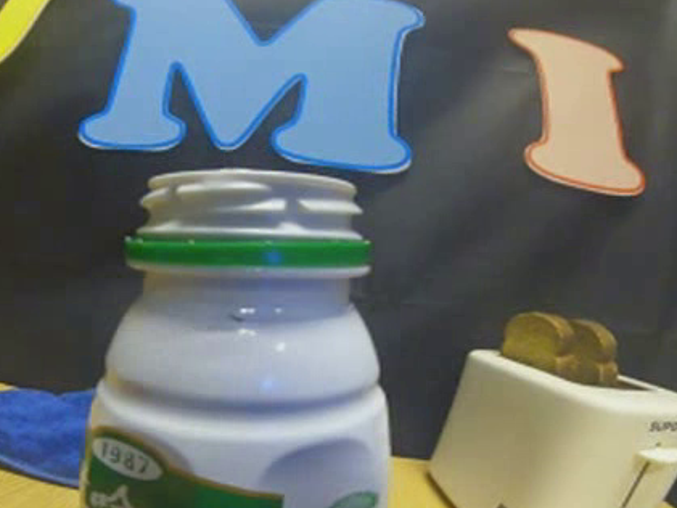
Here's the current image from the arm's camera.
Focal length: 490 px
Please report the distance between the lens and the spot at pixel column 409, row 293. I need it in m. 0.490 m
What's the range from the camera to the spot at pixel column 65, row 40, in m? 0.473 m
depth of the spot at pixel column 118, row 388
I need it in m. 0.074 m
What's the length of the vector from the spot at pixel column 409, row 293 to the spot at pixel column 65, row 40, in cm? 52.0 cm
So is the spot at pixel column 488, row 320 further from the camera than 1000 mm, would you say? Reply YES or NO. NO
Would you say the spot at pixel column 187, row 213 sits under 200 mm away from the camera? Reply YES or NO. YES
